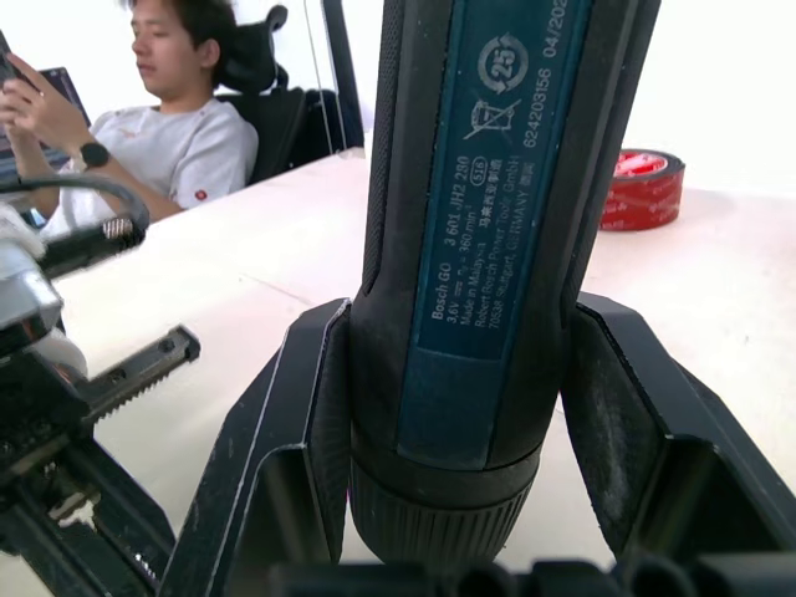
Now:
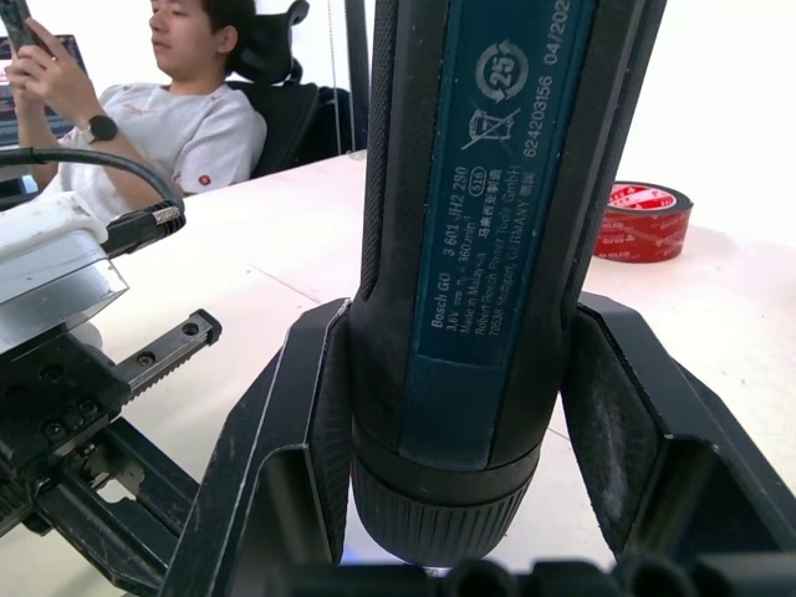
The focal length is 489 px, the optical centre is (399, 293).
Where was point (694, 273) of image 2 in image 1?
[692, 235]
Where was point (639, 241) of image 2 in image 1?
[632, 209]
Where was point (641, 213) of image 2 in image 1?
[631, 179]
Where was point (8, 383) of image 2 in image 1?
out of view
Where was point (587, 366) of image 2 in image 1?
on the gripper
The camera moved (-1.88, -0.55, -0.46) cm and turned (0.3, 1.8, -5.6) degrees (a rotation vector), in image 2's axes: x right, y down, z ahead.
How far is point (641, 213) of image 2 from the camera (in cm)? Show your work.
In image 1: (631, 179)
Lens distortion: small
With the camera's turn undone = (631, 179) rotated by (-0.3, -1.8, 5.6) degrees = (622, 205)
Disparity in x = 622 - 641 = -19 px
Pixels from centre = 622 - 399 = 223 px
Depth = (focal length * move right - pixels from centre * move ahead) / disparity = (489 * (-1.88) - 223 * (-0.46)) / (-19) = (-919.32 - (-102.58)) / (-19) = -816.74 / (-19) = 43.0 cm
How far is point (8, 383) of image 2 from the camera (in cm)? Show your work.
In image 1: out of view, so can't triangulate
Estimated depth: about 12.0 cm
